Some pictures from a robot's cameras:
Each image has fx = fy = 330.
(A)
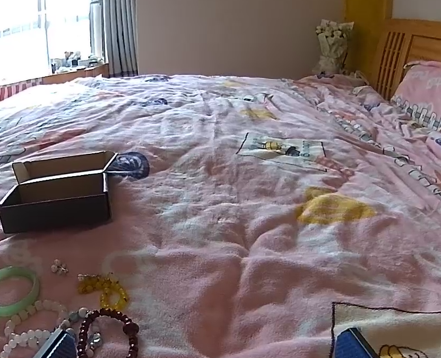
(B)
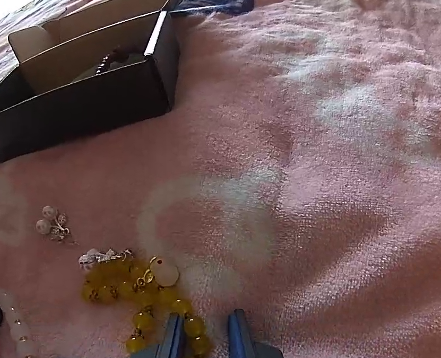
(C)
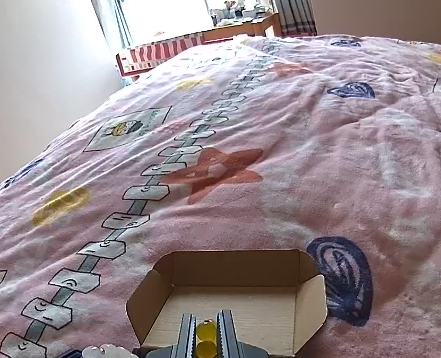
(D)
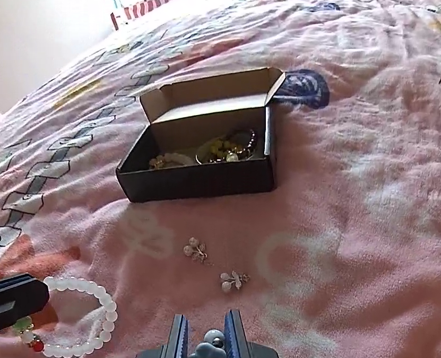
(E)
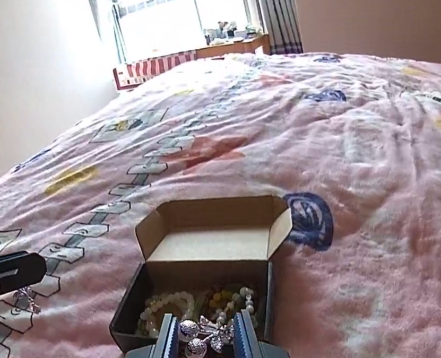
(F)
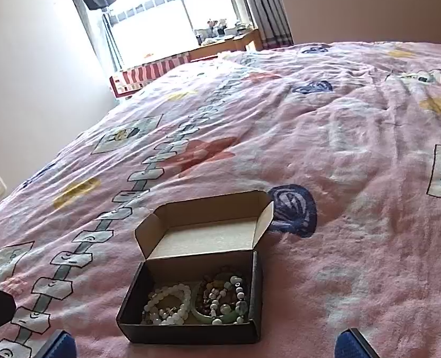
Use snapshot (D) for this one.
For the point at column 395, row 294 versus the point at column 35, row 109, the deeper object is the point at column 35, row 109.
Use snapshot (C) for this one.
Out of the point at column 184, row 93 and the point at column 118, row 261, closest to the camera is the point at column 118, row 261.
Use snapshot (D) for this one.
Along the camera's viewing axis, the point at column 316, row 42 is 58 cm out.
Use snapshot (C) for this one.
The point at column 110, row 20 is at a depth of 274 cm.
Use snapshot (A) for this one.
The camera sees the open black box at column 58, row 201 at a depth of 37 cm.
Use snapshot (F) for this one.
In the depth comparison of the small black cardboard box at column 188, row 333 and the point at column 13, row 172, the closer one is the small black cardboard box at column 188, row 333.
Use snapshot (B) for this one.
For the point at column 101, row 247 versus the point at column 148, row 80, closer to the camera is the point at column 101, row 247.
